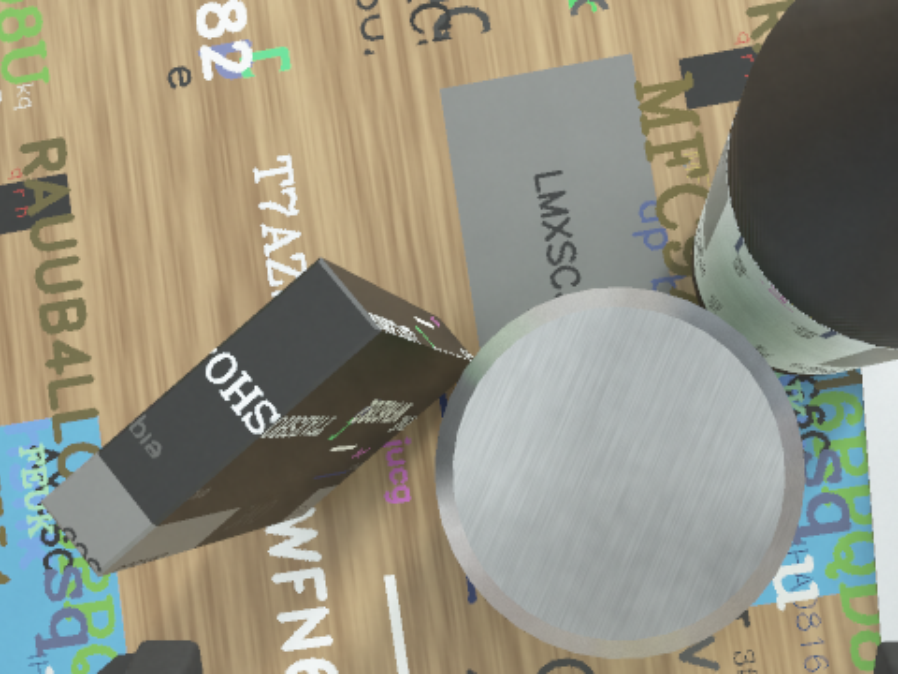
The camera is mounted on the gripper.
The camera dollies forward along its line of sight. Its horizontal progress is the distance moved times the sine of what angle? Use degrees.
11
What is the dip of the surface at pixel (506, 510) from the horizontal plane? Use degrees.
0
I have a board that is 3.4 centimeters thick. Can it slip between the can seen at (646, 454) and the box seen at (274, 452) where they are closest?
No.
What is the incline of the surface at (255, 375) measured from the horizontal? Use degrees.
0
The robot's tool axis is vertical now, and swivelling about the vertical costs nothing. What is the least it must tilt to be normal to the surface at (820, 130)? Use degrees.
64
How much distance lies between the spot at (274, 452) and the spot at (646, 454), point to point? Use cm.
7.6
